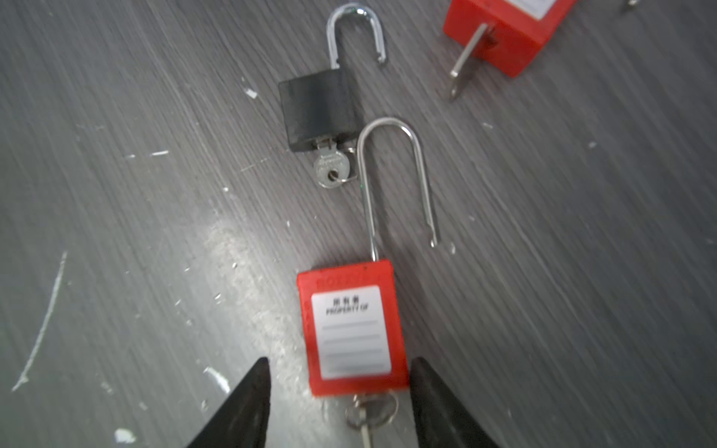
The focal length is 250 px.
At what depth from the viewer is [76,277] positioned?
13.8cm

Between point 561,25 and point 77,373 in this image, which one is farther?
point 77,373

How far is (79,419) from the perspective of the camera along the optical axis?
0.441 feet

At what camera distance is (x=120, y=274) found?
13.4 centimetres

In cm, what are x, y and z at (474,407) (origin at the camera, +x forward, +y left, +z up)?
(10.9, -5.7, -7.4)

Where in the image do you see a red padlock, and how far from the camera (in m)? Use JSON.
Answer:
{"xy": [351, 329], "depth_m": 0.097}

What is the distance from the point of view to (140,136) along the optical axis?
136 mm

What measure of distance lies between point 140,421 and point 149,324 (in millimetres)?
47

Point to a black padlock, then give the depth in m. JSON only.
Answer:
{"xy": [317, 108], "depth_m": 0.109}

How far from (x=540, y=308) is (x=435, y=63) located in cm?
11.2

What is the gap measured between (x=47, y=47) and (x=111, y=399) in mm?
190

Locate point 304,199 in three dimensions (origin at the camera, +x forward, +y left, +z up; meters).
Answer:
(0.122, 0.019, 0.012)

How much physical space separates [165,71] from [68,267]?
11.4 centimetres

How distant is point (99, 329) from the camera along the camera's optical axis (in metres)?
0.135

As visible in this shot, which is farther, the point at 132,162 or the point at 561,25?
the point at 132,162

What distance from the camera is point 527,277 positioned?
10.8 cm

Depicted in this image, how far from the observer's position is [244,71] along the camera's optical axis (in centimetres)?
12.9

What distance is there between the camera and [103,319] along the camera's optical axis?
0.442 feet
